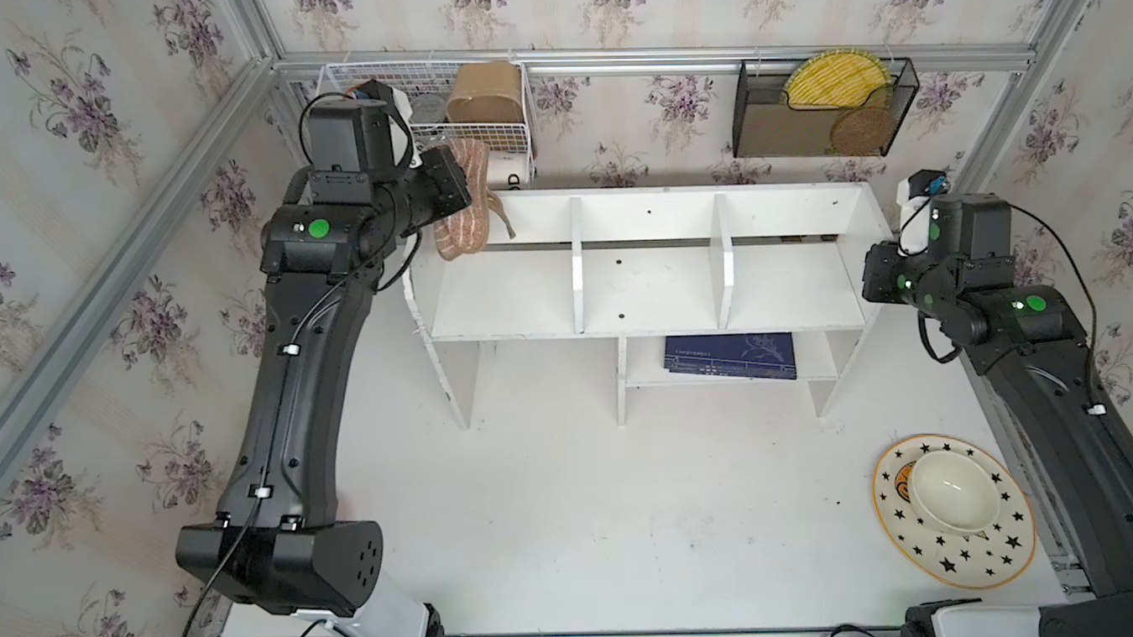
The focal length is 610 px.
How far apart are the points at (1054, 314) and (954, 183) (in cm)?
76.6
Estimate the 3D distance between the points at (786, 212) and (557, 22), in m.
0.468
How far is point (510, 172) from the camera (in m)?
0.951
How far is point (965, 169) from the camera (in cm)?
114.9
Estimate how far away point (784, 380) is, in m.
0.883
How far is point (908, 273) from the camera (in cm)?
64.4
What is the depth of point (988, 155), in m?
1.104
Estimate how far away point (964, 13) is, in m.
0.944
